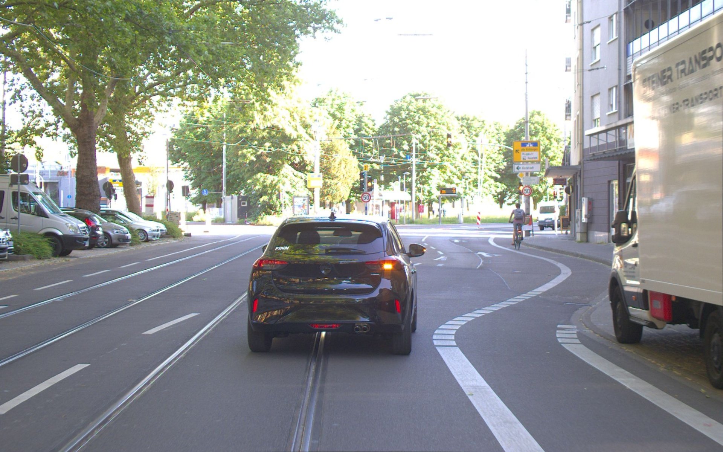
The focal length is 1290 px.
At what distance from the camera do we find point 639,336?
14750 mm

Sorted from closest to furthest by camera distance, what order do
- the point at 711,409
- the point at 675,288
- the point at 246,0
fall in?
1. the point at 711,409
2. the point at 675,288
3. the point at 246,0

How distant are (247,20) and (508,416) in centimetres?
5427

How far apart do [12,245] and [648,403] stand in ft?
81.9

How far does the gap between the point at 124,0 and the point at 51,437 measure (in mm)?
32141

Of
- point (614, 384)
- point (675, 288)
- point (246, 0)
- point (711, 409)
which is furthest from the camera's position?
point (246, 0)

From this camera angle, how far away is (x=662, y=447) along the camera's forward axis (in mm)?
8487

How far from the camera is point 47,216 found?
41475mm

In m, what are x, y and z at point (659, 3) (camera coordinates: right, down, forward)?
(11.03, -7.92, 47.33)

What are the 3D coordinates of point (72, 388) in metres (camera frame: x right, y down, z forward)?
(-2.40, 1.39, 10.79)

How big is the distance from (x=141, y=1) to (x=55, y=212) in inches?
292

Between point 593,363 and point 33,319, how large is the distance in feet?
26.2

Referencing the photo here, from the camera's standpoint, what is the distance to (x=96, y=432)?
29.0ft

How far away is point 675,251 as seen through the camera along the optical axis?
40.5 feet

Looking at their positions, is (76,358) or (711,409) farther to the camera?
(76,358)

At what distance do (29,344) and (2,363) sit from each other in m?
1.60

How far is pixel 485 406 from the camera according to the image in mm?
10110

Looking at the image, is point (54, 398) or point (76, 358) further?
point (76, 358)

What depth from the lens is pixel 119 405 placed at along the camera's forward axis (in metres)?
10.0

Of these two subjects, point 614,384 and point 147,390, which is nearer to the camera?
point 147,390

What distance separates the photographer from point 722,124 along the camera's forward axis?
10.7 meters

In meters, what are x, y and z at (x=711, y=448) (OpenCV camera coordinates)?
(2.30, 1.47, 8.43)

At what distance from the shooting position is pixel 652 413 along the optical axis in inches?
390
